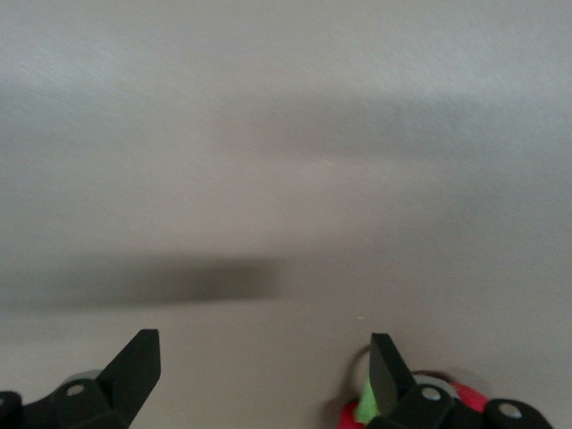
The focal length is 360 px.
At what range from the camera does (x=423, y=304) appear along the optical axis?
23.7 cm

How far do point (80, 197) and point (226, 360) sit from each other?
0.133 m

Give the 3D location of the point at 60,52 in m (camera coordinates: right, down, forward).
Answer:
(-0.108, -0.077, 0.170)

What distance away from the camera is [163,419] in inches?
9.47

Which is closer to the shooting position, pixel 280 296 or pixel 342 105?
pixel 342 105

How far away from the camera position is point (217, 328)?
224 millimetres

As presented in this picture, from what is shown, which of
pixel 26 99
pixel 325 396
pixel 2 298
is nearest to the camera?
pixel 26 99

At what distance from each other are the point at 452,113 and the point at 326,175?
7.9 cm

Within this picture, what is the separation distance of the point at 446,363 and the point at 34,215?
0.280 metres

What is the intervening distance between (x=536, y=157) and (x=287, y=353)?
7.82 inches

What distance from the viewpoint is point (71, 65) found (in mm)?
172

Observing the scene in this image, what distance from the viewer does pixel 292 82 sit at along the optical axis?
186mm

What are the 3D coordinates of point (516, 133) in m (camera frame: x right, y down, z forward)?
(0.136, -0.048, 0.208)

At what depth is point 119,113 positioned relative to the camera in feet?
0.595

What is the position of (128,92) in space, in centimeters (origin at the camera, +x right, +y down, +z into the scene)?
(-7.9, -6.1, 17.9)

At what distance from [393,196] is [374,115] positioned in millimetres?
49

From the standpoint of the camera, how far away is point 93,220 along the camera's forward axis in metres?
0.196

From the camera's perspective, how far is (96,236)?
198 mm

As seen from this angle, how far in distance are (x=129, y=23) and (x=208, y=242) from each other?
11.7 cm

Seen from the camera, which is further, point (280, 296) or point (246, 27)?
point (280, 296)

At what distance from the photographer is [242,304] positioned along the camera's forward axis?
0.727 ft

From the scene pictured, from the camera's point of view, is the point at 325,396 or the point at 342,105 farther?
the point at 325,396

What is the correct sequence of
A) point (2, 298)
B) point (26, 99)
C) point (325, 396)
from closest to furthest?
point (26, 99), point (2, 298), point (325, 396)
